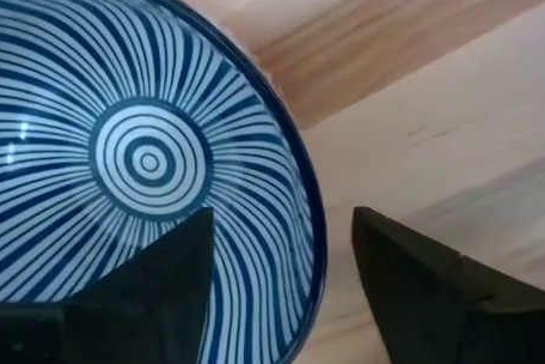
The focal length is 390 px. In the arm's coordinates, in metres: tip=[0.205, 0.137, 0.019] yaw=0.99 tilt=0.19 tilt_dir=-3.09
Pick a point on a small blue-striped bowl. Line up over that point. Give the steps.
Small blue-striped bowl: at (90, 167)
Spot straight below the gripper: (288, 178)
Offset right in the image ≈ -0.076 m
Offset up in the image ≈ 0.008 m
Image right, in the arm's axes = (cos(yaw), sin(yaw)) = (cos(0.99), sin(0.99)) = (0.549, 0.836)
Image up, in the arm's axes = (-sin(yaw), cos(yaw)) = (-0.836, 0.549)
Move = offset right * image right + offset up * image up = -0.076 * (0.549, 0.836) + 0.008 * (-0.836, 0.549) = (-0.048, -0.059) m
Goal = tip + move = (0.205, 0.137) + (-0.048, -0.059) = (0.157, 0.078) m
Distance to move = sqrt((-0.048)^2 + (-0.059)^2) = 0.076 m
Lined up already (within 0.02 m)? 0.076 >= 0.02, so no
